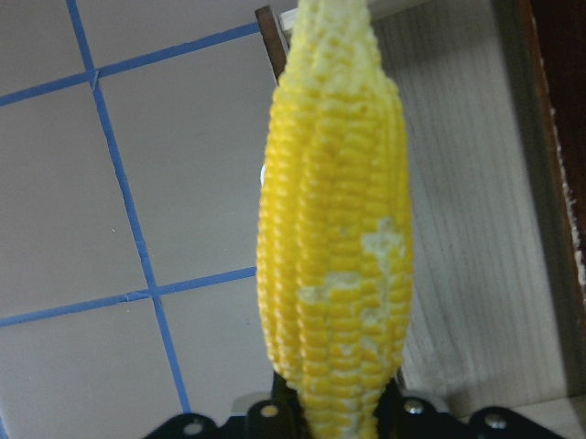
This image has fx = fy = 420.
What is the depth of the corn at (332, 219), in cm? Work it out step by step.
Physical span ≈ 4.4 cm
Opposite edges: (259, 219), (410, 219)
Span in the image = 410 - 259 = 151 px
Distance = focal length × physical span / span in the image = 420 × 4.4 / 151 = 12.2 cm
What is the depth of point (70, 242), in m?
0.48
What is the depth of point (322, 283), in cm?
11.5
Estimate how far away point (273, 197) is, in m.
0.12
